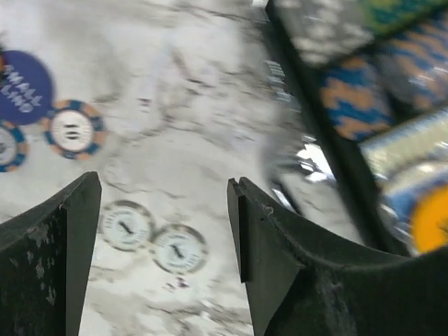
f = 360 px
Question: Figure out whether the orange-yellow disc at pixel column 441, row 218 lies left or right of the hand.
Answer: Should be right.

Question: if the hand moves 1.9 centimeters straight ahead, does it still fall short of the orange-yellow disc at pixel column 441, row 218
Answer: Nope.

